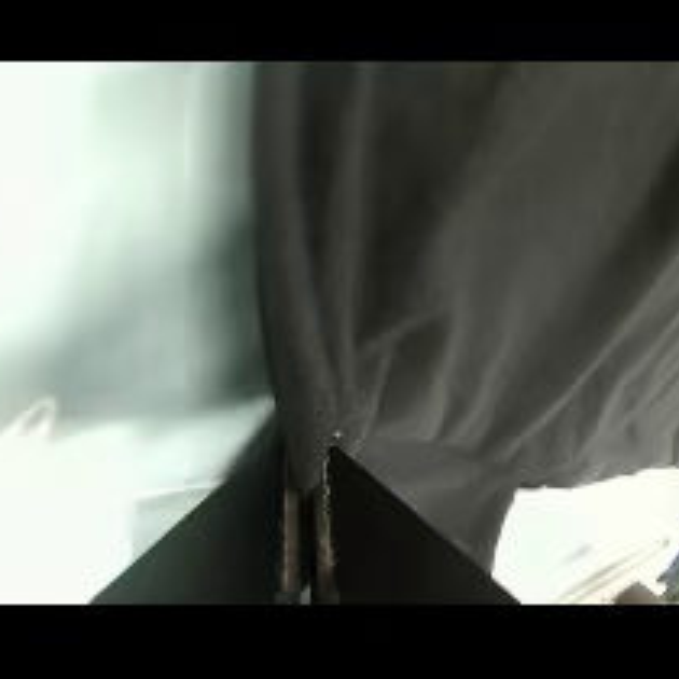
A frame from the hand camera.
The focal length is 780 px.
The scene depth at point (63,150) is four inches.
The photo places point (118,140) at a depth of five inches.
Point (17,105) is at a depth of four inches.
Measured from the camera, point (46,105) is four inches away.
